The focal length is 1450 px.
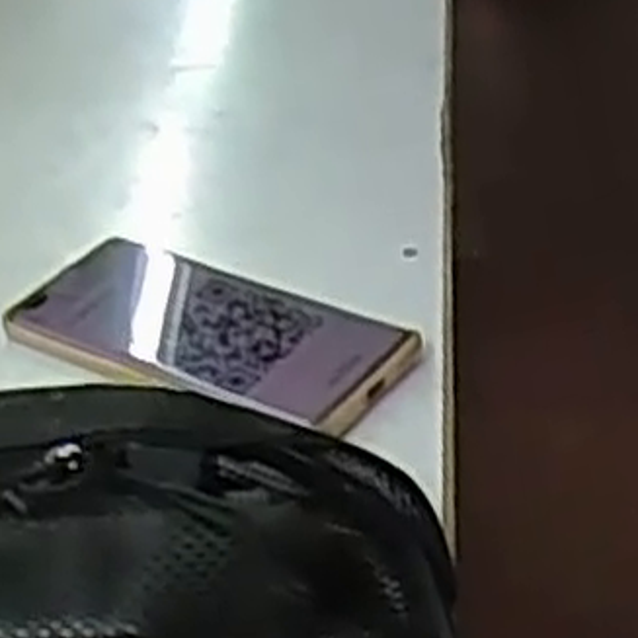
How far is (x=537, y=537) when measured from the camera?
6.380ft

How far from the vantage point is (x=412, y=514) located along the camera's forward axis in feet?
1.476

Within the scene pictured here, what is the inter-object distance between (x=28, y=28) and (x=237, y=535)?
628 millimetres

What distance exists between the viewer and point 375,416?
21.75 inches

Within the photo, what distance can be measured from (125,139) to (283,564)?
42.2cm

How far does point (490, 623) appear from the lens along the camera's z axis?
198.3 cm

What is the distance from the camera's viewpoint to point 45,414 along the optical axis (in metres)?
0.509

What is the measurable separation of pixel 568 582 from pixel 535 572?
0.057 m

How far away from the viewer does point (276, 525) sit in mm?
398

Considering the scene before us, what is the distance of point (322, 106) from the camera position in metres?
0.835

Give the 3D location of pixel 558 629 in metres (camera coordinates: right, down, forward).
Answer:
(0.338, 0.437, 2.010)

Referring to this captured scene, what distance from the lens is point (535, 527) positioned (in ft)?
6.334

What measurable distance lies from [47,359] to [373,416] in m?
0.139

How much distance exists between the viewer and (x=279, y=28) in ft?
2.988

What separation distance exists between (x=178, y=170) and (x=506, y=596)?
1.342m

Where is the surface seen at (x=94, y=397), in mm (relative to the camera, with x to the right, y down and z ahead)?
(-78, 27, 509)

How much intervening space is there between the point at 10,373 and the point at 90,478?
0.192m

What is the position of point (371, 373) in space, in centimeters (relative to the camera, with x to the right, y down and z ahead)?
(2.0, 2.1, 55.3)
